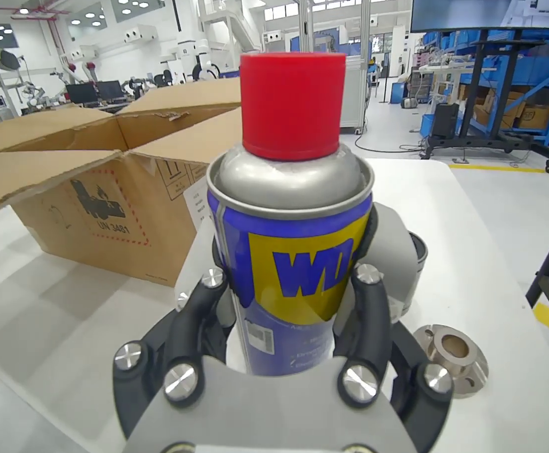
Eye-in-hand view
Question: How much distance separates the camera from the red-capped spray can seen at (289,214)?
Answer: 7.1 cm from the camera.

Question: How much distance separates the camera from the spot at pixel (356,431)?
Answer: 4.9 cm from the camera.

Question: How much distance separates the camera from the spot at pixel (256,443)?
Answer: 4.8 cm from the camera.

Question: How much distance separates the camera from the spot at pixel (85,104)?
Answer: 377.9 cm from the camera.

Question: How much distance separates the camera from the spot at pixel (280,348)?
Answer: 10.4 cm from the camera.

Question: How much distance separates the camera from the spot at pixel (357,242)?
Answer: 8.9 cm from the camera.

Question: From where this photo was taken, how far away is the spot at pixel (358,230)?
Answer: 8.5 cm, roughly.

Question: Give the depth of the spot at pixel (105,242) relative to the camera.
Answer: It's roughly 27.8 cm from the lens.

